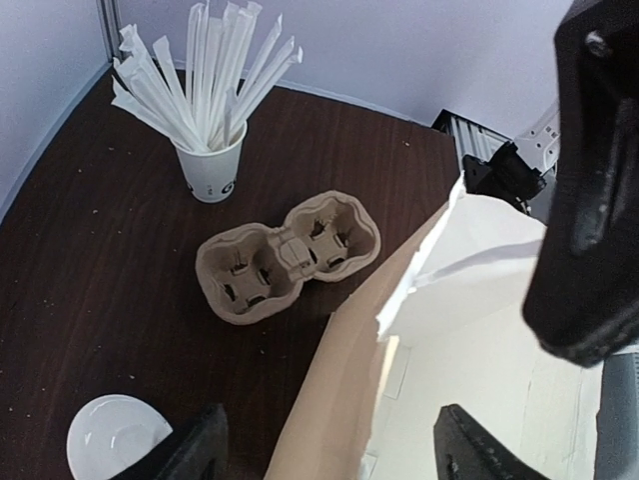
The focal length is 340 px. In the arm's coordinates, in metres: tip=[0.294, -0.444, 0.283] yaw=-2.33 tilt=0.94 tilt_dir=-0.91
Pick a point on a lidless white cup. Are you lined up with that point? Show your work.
Lidless white cup: pixel (210, 172)
Where the gripper would land, going straight down: (280, 419)
Error right in the picture ≈ -0.101 m
Error up in the picture ≈ 0.249 m
Picture right, in the arm's axes = (cos(yaw), sin(yaw)) = (cos(-2.33), sin(-2.33)) = (-0.688, -0.725)
Picture up, in the arm's axes = (-sin(yaw), cos(yaw)) = (0.725, -0.688)
Move = error right · picture right + error up · picture up = -0.101 · (-0.688, -0.725) + 0.249 · (0.725, -0.688) = (0.250, -0.098) m
New position = tip + move = (0.294, -0.444) + (0.250, -0.098) = (0.544, -0.542) m
Length of the move = √(0.250² + (-0.098)²) = 0.269 m
Lined up (within 0.02 m)? 0.269 ≥ 0.02, so no
